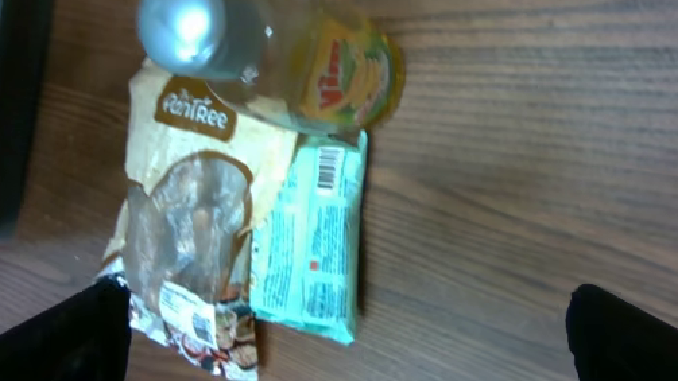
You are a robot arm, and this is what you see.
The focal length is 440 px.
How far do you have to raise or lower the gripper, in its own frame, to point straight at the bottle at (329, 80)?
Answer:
up by 2 centimeters
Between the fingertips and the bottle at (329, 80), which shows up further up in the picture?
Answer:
the bottle at (329, 80)
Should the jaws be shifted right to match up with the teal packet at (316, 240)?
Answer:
no
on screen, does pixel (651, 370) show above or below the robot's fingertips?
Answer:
below
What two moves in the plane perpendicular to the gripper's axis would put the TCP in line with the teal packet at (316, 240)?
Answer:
left by 3 centimeters and down by 9 centimeters
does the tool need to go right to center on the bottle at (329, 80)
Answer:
no
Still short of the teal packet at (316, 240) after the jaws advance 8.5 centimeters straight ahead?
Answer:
yes
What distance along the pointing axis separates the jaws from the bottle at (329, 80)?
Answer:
10 centimeters
